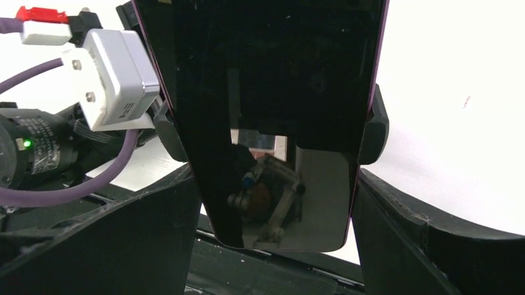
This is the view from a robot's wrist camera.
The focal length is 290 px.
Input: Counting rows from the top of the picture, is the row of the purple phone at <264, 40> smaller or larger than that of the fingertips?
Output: The row number is smaller for the purple phone at <264, 40>.
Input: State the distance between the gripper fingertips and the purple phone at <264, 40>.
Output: Distance is 7.9 centimetres.
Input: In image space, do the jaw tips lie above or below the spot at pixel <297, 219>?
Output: In the picture, the jaw tips are above the spot at pixel <297, 219>.
